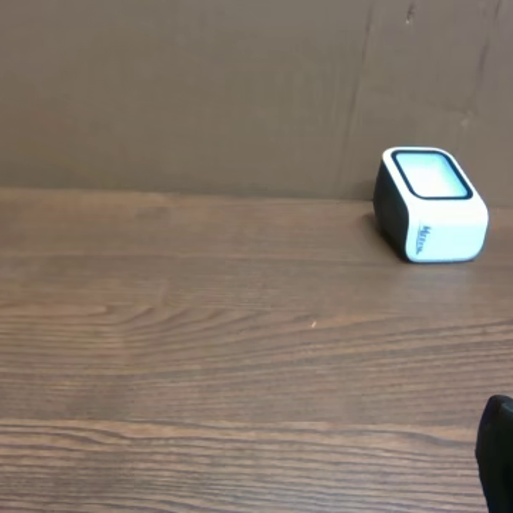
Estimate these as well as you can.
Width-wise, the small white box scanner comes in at 11.4 centimetres.
